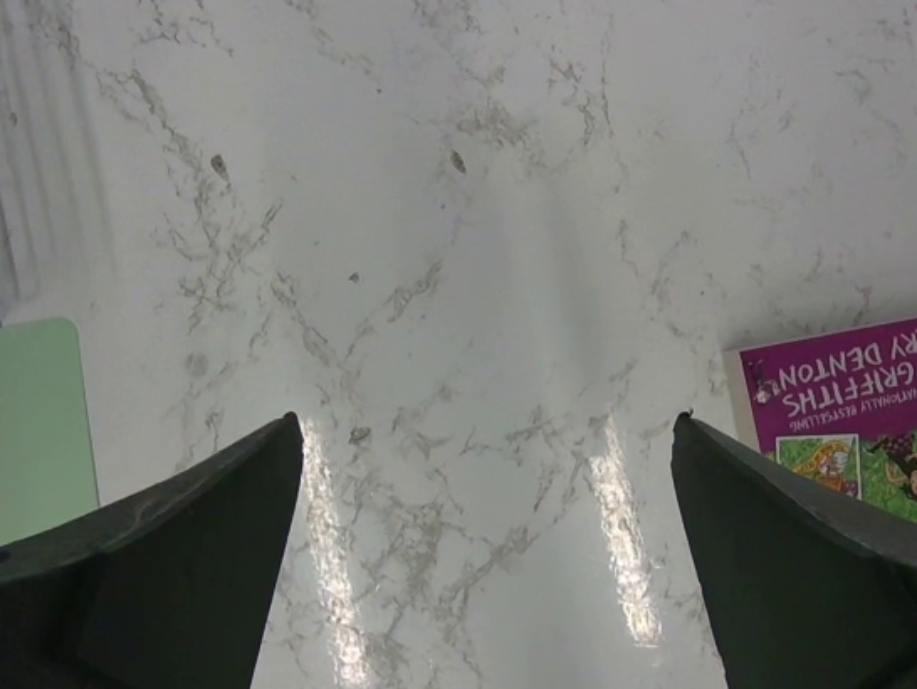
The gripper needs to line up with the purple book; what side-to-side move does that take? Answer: 19.2 centimetres to the right
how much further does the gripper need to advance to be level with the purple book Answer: Around 8.6 centimetres
